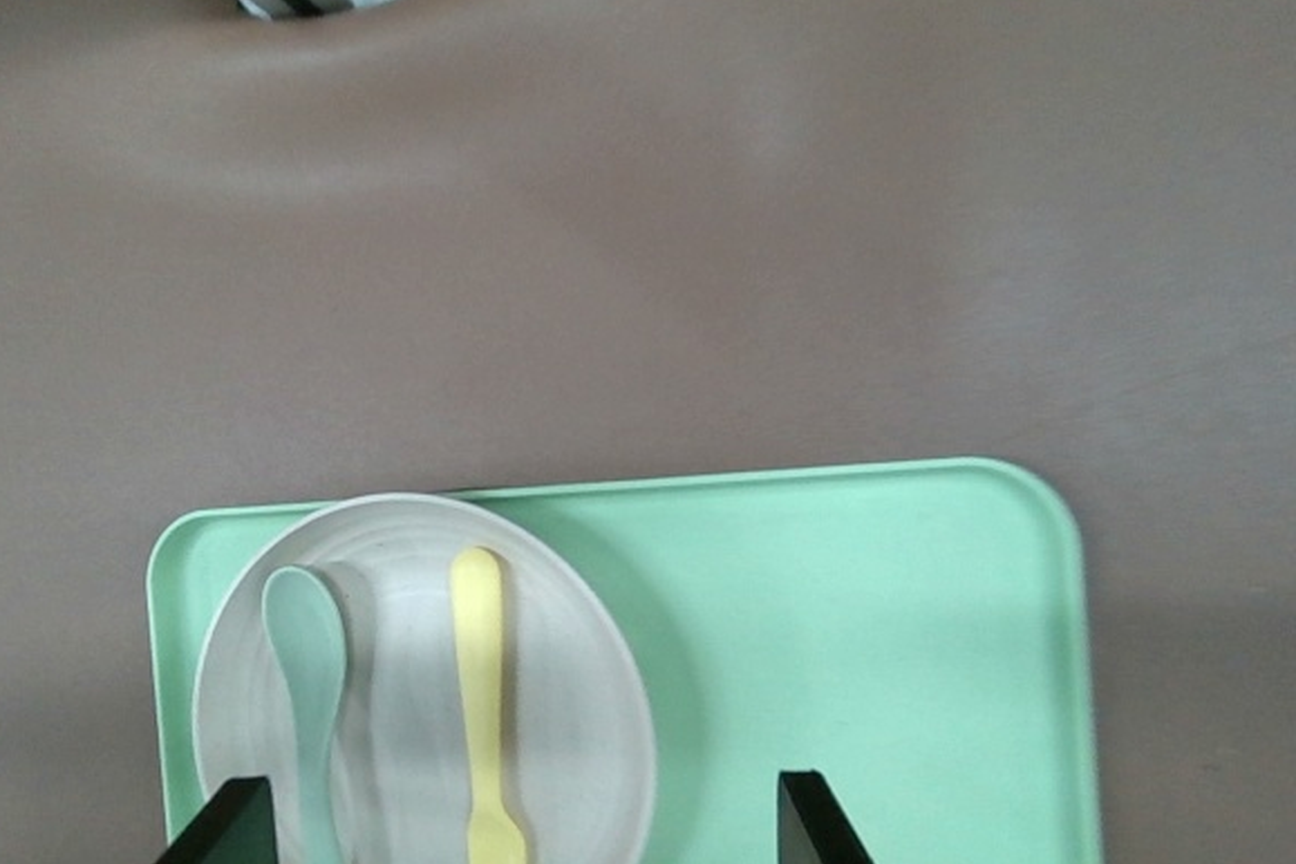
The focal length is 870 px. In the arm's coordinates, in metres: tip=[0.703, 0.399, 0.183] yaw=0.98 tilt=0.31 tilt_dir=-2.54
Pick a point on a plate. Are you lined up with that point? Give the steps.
Plate: at (580, 719)
Spot straight below the gripper: (686, 626)
Gap right in the picture ~ -0.042 m
Gap up in the picture ~ -0.039 m
Picture right, in the arm's axes = (cos(yaw), sin(yaw)) = (cos(0.98), sin(0.98)) = (0.557, 0.830)
Picture up, in the arm's axes = (-sin(yaw), cos(yaw)) = (-0.830, 0.557)
Move = gap right * picture right + gap up * picture up = -0.042 * (0.557, 0.830) + (-0.039) * (-0.830, 0.557) = (0.009, -0.057) m
Target = tip + move = (0.703, 0.399) + (0.009, -0.057) = (0.712, 0.342) m
Distance to move = sqrt(0.009**2 + (-0.057)**2) = 0.058 m
Lined up (within 0.02 m)? 0.058 >= 0.02, so no
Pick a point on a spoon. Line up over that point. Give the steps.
Spoon: at (310, 719)
Spot straight below the gripper: (686, 626)
Gap right in the picture ~ -0.155 m
Gap up in the picture ~ -0.043 m
Picture right, in the arm's axes = (cos(yaw), sin(yaw)) = (cos(0.98), sin(0.98)) = (0.557, 0.830)
Picture up, in the arm's axes = (-sin(yaw), cos(yaw)) = (-0.830, 0.557)
Move = gap right * picture right + gap up * picture up = -0.155 * (0.557, 0.830) + (-0.043) * (-0.830, 0.557) = (-0.051, -0.153) m
Target = tip + move = (0.703, 0.399) + (-0.051, -0.153) = (0.652, 0.246) m
Distance to move = sqrt((-0.051)**2 + (-0.153)**2) = 0.161 m
Already lined up (within 0.02 m)? 0.161 >= 0.02, so no
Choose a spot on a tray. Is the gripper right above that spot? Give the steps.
Tray: at (871, 607)
Spot straight below the gripper: (686, 626)
Gap right in the picture ~ 0.069 m
Gap up in the picture ~ 0.009 m
Picture right, in the arm's axes = (cos(yaw), sin(yaw)) = (cos(0.98), sin(0.98)) = (0.557, 0.830)
Picture up, in the arm's axes = (-sin(yaw), cos(yaw)) = (-0.830, 0.557)
Move = gap right * picture right + gap up * picture up = 0.069 * (0.557, 0.830) + 0.009 * (-0.830, 0.557) = (0.031, 0.062) m
Target = tip + move = (0.703, 0.399) + (0.031, 0.062) = (0.734, 0.461) m
Distance to move = sqrt(0.031**2 + 0.062**2) = 0.069 m
Lined up (within 0.02 m)? 0.069 >= 0.02, so no
